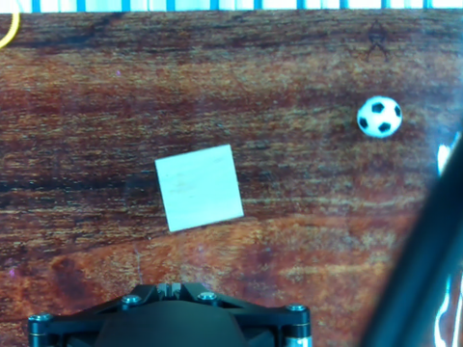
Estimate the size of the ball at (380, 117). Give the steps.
Actual size ≈ 3.7 cm
Edge pixels: (365, 102), (395, 132)
Size in pixels = √((395 - 365)² + (132 - 102)²) = 42 px
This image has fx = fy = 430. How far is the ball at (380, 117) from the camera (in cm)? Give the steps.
Depth = focal length · actual size / size in pixels = 430 · 3.7 / 42 = 37.9 cm
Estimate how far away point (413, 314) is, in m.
0.421
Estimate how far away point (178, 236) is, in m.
0.409
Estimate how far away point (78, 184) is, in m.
0.401
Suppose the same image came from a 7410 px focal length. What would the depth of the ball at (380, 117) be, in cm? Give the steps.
Depth = focal length · actual size / size in pixels = 7410 · 3.7 / 42 = 652.8 cm
